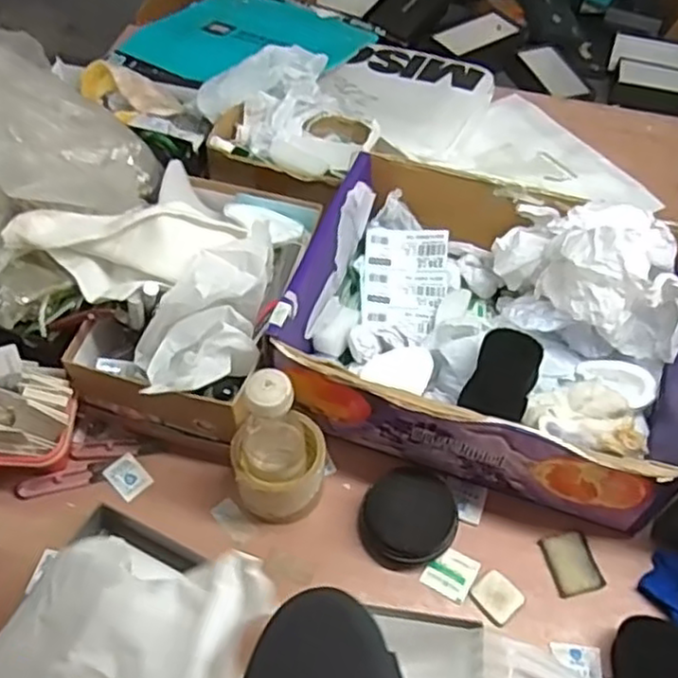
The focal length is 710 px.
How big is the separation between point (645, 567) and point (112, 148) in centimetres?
71.4

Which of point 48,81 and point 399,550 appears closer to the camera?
point 399,550

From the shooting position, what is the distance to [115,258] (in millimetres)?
722

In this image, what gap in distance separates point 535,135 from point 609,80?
4.604 feet

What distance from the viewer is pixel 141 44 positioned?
1.180m

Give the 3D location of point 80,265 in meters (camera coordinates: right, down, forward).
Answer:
(-0.270, -0.076, 0.732)

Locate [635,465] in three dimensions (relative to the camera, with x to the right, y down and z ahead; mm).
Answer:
(257, 109, 615)

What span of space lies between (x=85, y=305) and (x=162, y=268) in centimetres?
8.8

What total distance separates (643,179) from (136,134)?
72.4 centimetres

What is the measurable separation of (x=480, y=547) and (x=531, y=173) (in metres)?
0.417

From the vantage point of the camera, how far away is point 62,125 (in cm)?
77.1

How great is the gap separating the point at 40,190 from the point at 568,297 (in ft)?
1.793

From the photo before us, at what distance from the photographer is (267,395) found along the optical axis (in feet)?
1.927

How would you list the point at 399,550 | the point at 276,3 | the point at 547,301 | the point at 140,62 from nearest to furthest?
1. the point at 399,550
2. the point at 547,301
3. the point at 140,62
4. the point at 276,3

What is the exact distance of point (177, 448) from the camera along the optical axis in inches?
29.59

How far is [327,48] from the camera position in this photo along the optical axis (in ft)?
3.860

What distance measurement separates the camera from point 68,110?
2.585ft

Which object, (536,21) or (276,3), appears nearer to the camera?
(276,3)

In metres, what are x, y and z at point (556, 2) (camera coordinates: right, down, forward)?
(0.716, -1.109, 2.348)

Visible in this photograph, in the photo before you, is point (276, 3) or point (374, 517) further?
point (276, 3)

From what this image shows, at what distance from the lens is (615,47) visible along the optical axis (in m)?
2.295

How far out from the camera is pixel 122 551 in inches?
21.35

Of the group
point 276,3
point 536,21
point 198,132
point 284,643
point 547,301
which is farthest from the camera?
point 536,21
